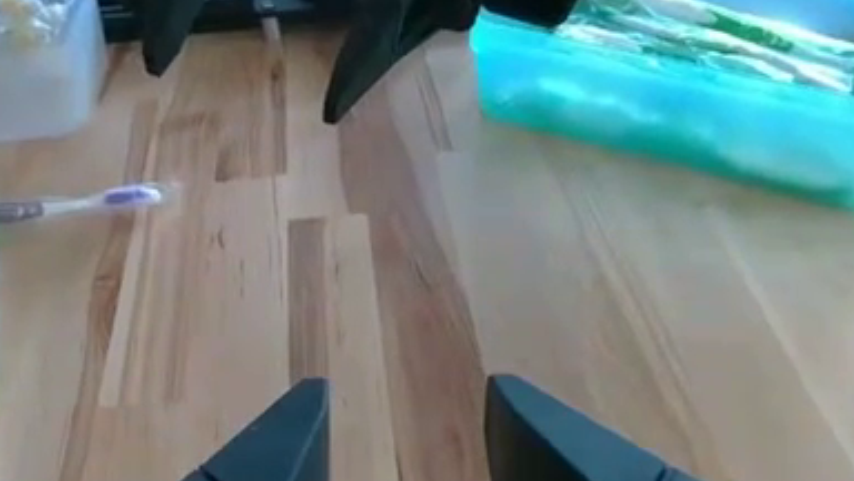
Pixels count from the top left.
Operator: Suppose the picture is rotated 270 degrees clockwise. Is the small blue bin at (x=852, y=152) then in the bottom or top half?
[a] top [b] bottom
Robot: [a]
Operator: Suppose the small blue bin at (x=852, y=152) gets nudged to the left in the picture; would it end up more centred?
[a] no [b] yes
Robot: [b]
